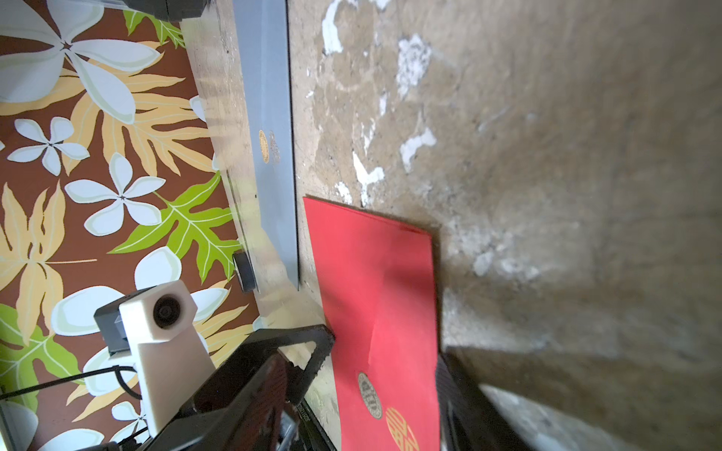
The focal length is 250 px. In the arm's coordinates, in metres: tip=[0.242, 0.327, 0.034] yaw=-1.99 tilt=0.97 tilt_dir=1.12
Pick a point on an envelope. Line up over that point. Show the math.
Envelope: pixel (372, 254)
Spot straight below the gripper: (407, 338)
Gap right in the image ≈ -0.026 m
Gap up in the image ≈ 0.026 m
Image right, in the arm's axes = (cos(yaw), sin(yaw)) = (cos(-1.99), sin(-1.99)) = (-0.407, -0.913)
Image up, in the arm's axes = (-sin(yaw), cos(yaw)) = (0.913, -0.407)
Move = gap right × image right + gap up × image up = -0.026 × (-0.407, -0.913) + 0.026 × (0.913, -0.407) = (0.034, 0.013) m
Target = tip + move = (0.242, 0.327) + (0.034, 0.013) = (0.276, 0.340) m
Distance to move = √(0.034² + 0.013²) = 0.036 m
Already lined up (within 0.02 m)? 0.036 ≥ 0.02, so no
